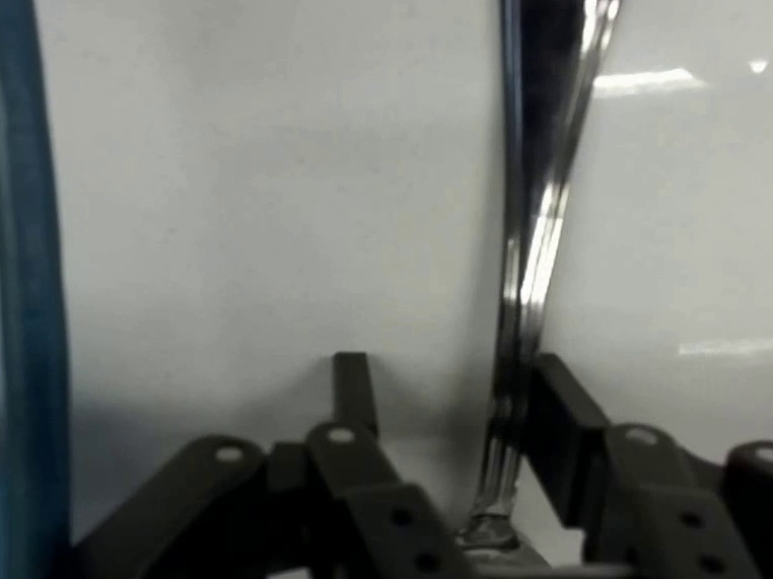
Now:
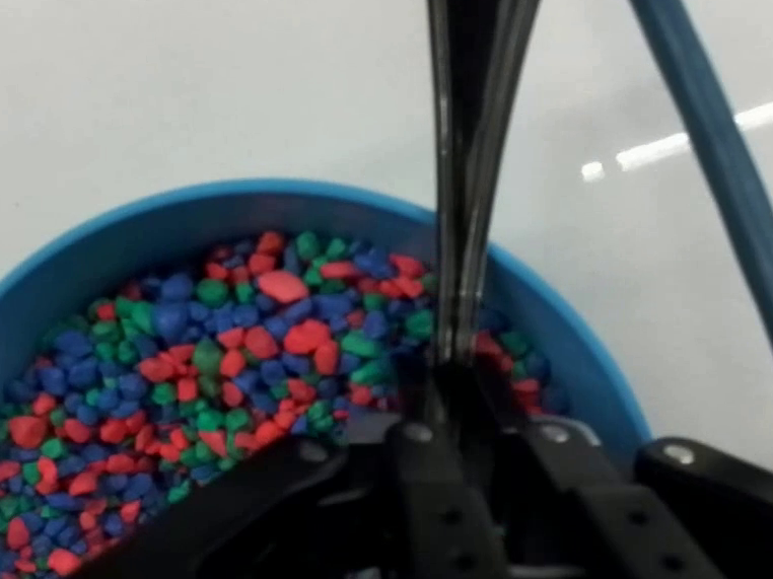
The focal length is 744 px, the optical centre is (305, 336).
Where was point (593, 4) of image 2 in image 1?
[184, 16]
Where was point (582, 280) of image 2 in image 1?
[143, 357]
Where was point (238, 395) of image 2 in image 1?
moved
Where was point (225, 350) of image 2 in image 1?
moved
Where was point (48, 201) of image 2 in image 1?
out of view
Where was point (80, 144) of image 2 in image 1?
out of view
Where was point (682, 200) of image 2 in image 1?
[271, 293]
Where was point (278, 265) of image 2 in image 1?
moved
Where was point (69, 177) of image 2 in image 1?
out of view
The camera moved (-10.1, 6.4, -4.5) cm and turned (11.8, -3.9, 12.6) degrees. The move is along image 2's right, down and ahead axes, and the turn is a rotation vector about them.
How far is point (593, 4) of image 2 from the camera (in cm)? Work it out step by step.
In image 1: (184, 16)
Lens distortion: small
Without the rotation = (184, 16) rotated by (-11.8, 3.9, -12.6) degrees = (195, 212)
Shift in x = 195 - 593 = -398 px
Pixels from centre = 195 - 305 = -110 px
Depth = (focal length * move right - pixels from centre * move ahead) / shift = (744 * (-10.1) - (-110) * (-4.5)) / (-398) = (-7514.4 - 495) / (-398) = -8009.4 / (-398) = 20.1 cm
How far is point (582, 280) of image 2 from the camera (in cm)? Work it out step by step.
In image 1: (143, 357)
Lens distortion: small
Without the rotation = (143, 357) rotated by (-11.8, 3.9, -12.6) degrees = (216, 542)
Shift in x = 216 - 582 = -366 px
Pixels from centre = 216 - 305 = -89 px
Depth = (focal length * move right - pixels from centre * move ahead) / shift = (744 * (-10.1) - (-89) * (-4.5)) / (-366) = (-7514.4 - 400.5) / (-366) = -7914.9 / (-366) = 21.6 cm
